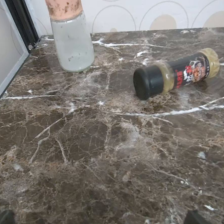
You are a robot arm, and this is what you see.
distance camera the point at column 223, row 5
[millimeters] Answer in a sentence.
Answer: The distance from the camera to the point at column 223, row 5 is 370 millimeters.
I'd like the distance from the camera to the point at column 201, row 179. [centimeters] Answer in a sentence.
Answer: The estimated depth of the point at column 201, row 179 from the camera is 17.0 centimeters.
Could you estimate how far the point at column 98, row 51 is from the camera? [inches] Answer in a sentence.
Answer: Looking through the camera, the point at column 98, row 51 is about 13.2 inches away.
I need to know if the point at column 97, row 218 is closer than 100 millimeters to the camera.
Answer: no
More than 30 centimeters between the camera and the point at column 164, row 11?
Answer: yes
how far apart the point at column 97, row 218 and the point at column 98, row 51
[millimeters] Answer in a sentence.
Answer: Taking depth into account, the point at column 97, row 218 and the point at column 98, row 51 are 274 millimeters apart.
